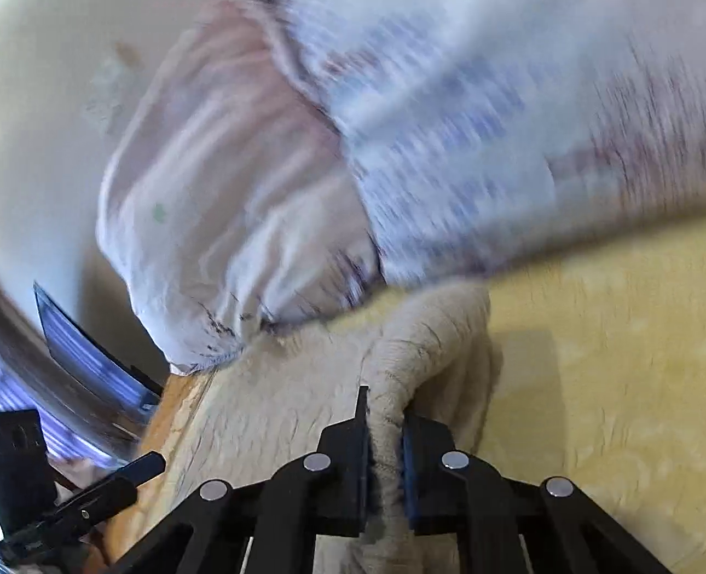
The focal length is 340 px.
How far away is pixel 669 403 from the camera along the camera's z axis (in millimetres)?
97

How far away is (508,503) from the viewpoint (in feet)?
0.189

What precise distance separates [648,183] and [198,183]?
0.372 m

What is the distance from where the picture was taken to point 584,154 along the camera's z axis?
0.462 ft

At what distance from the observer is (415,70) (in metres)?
0.180

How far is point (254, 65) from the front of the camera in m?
0.259

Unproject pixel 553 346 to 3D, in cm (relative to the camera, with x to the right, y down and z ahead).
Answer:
(11.4, 3.3, 16.6)

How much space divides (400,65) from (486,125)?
7.2cm

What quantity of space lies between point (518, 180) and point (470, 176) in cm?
3.0

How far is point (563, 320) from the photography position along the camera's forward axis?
0.172 m

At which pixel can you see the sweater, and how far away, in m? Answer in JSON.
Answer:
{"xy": [387, 393], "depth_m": 0.108}

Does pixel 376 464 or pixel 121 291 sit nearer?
pixel 376 464

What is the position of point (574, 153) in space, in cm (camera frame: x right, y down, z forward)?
(11.7, -7.6, 14.4)

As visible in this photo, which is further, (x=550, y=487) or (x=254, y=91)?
(x=254, y=91)

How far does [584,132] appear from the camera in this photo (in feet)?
0.442

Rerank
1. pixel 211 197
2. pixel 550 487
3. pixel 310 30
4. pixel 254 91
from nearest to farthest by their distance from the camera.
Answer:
1. pixel 550 487
2. pixel 310 30
3. pixel 254 91
4. pixel 211 197

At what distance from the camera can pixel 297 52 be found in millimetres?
245

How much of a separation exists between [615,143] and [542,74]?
0.053 meters
